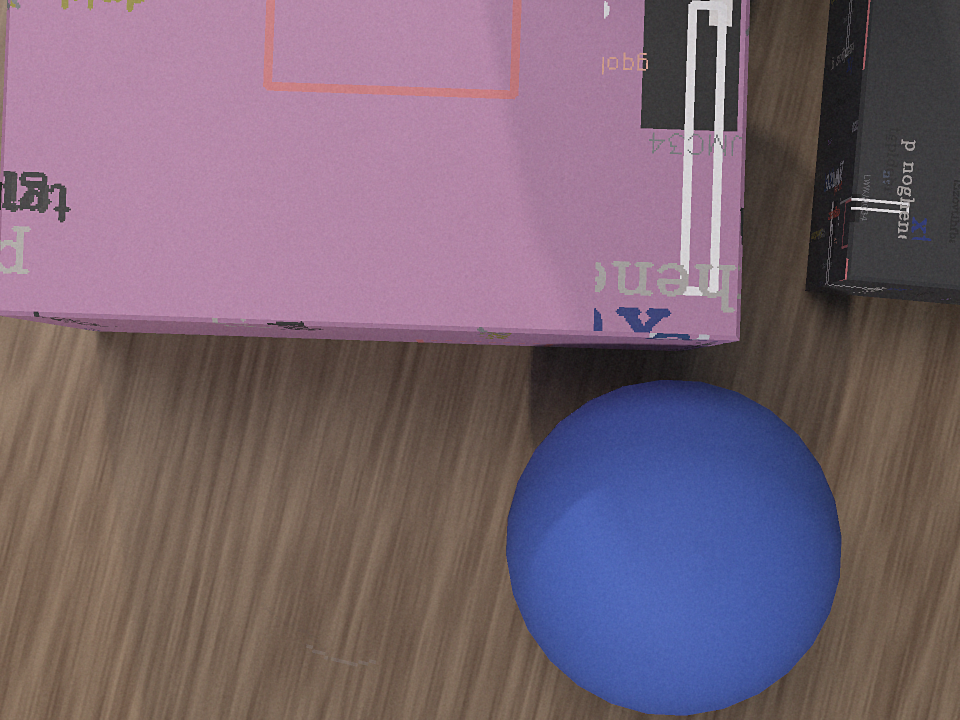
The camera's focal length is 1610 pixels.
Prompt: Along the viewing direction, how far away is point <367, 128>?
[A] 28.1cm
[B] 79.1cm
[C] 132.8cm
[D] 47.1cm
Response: A

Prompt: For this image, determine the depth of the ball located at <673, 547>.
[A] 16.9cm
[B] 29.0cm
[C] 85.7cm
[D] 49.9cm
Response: B

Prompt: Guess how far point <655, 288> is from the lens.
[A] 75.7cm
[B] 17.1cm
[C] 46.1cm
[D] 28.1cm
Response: D

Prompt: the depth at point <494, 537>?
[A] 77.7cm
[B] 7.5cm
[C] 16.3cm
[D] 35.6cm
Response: D

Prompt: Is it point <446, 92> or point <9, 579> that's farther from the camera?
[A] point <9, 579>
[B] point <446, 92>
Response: A

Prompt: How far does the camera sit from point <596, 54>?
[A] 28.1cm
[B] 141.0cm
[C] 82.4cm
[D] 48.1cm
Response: A

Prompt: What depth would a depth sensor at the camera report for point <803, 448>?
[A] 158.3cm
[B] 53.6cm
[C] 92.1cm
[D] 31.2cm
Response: D

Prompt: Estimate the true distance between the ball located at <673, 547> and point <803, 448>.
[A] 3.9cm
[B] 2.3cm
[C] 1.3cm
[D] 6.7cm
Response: A

